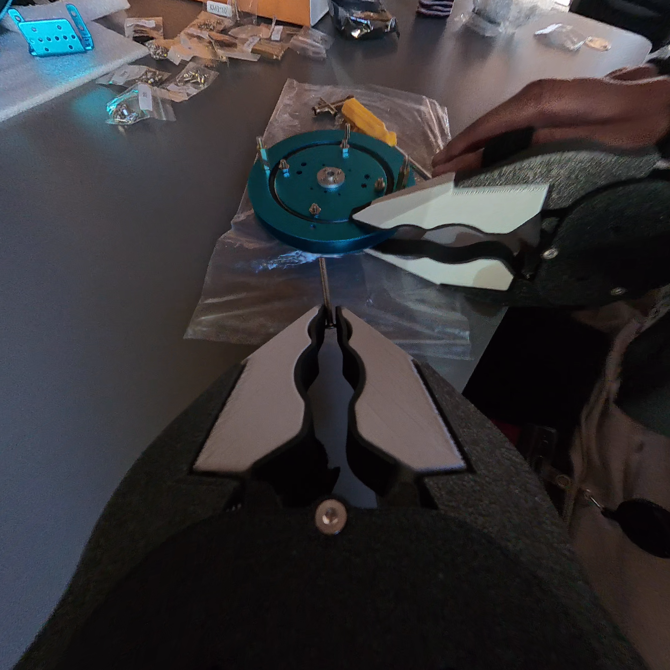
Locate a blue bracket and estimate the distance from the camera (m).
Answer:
(50,32), 0.271 m

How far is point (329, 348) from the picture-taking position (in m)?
0.18

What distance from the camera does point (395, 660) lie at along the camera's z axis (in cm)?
3.7

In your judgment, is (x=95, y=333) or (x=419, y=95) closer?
(x=95, y=333)

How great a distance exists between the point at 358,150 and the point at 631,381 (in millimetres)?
213

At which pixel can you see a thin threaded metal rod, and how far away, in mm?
(324, 281), 172 mm

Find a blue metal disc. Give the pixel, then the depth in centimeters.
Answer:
(300, 217), 18.7 centimeters

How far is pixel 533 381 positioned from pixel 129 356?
14.17 inches

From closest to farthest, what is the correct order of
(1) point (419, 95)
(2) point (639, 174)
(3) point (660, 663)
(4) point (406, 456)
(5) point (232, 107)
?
(4) point (406, 456) → (2) point (639, 174) → (3) point (660, 663) → (5) point (232, 107) → (1) point (419, 95)

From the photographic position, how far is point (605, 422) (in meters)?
0.24

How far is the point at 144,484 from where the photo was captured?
0.06 m

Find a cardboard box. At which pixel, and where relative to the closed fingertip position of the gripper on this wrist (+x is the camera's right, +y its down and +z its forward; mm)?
(275,9), offset (-73, -385, 192)

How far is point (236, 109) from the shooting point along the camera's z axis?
0.28 meters

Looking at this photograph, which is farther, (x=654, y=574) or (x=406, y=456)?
(x=654, y=574)

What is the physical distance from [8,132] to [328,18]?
15.23 inches

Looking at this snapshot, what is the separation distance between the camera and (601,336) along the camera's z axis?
0.33m

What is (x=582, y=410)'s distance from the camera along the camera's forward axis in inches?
10.41

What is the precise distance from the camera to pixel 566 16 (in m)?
0.42

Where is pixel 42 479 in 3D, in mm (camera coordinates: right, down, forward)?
(-145, 72, 140)

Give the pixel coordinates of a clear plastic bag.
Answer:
(290, 300)

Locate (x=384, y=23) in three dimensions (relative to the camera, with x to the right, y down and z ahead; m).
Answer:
(0.060, -0.376, 0.340)

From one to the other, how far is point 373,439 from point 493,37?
56.6 cm
